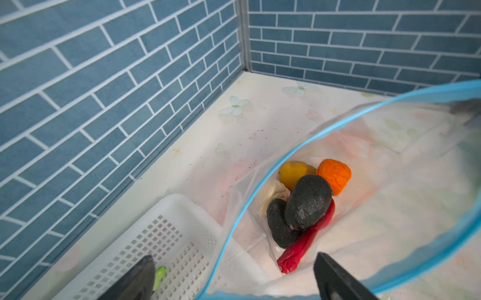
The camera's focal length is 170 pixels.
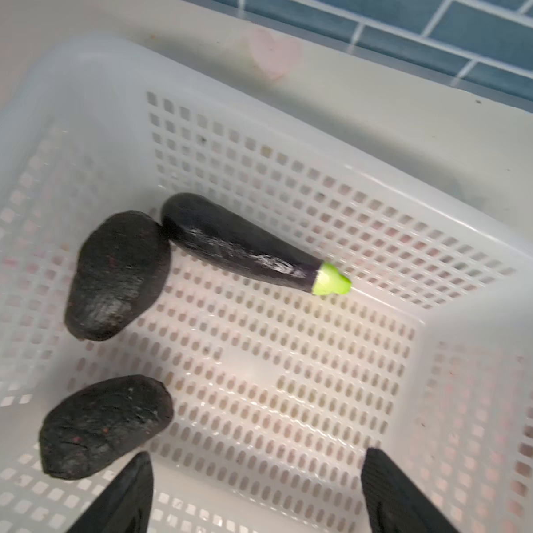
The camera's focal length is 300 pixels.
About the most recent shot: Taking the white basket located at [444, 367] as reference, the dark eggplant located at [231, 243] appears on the left side in the photo.
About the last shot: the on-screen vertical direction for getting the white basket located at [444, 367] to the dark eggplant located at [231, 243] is up
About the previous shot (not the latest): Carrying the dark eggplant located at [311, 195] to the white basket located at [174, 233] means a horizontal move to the left in the frame.
